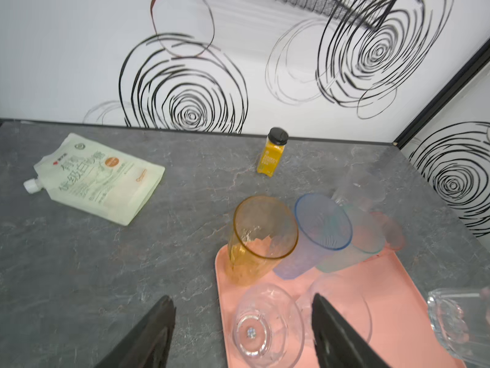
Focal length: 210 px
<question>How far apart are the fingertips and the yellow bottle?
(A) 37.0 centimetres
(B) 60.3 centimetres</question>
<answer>(A)</answer>
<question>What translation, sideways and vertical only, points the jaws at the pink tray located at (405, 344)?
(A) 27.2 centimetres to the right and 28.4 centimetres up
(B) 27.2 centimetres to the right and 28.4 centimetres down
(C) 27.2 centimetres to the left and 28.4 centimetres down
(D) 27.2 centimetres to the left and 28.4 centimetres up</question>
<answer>(B)</answer>
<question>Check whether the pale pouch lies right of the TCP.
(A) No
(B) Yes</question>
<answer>(A)</answer>
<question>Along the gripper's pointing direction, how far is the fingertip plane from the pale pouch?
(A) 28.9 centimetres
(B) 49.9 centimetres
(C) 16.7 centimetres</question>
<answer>(A)</answer>
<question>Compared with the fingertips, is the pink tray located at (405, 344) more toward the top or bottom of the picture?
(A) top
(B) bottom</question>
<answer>(B)</answer>
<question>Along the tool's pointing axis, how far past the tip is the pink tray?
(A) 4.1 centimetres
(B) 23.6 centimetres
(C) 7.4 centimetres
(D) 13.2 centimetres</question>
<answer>(D)</answer>
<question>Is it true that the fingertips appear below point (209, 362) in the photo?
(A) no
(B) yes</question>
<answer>(A)</answer>
